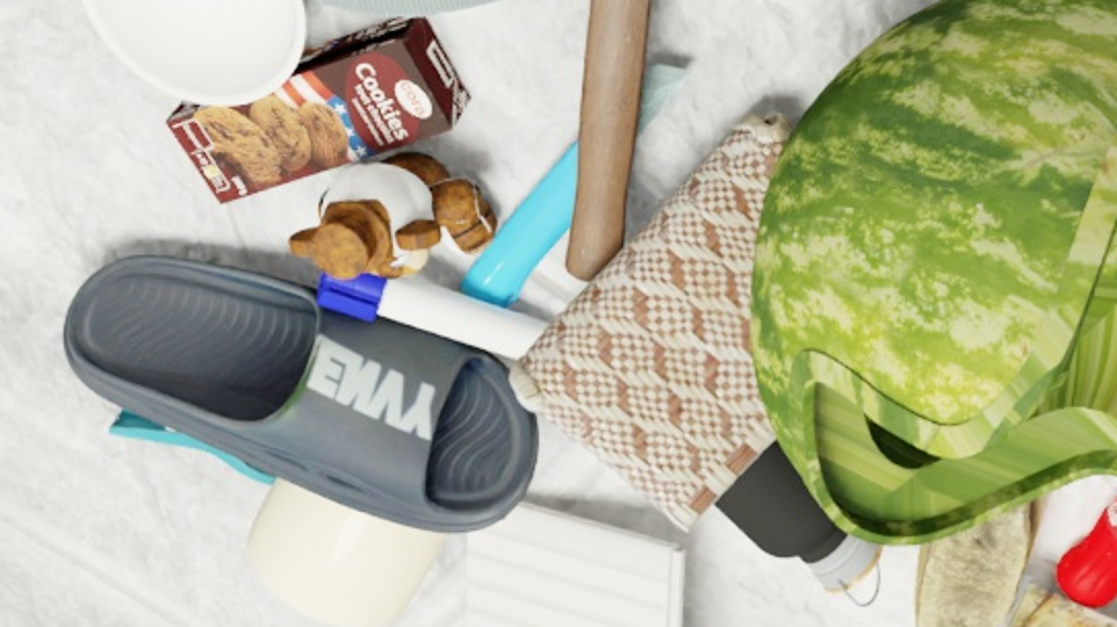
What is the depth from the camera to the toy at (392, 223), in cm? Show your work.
Edges: (289, 249), (482, 190)
True size parallel to the image plane ~ 9.9 cm
Size in the image = sqrt((482 - 289)**2 + (249 - 190)**2) = 202 px
Focal length ~ 1890 px
Depth = focal length * true size / size in the image = 1890 * 9.9 / 202 = 92.6 cm
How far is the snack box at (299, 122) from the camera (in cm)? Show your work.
Edges: (187, 157), (451, 60)
True size parallel to the image plane ~ 13.9 cm
Size in the image = sqrt((451 - 187)**2 + (157 - 60)**2) = 281 px
Depth = focal length * true size / size in the image = 1890 * 13.9 / 281 = 93.5 cm
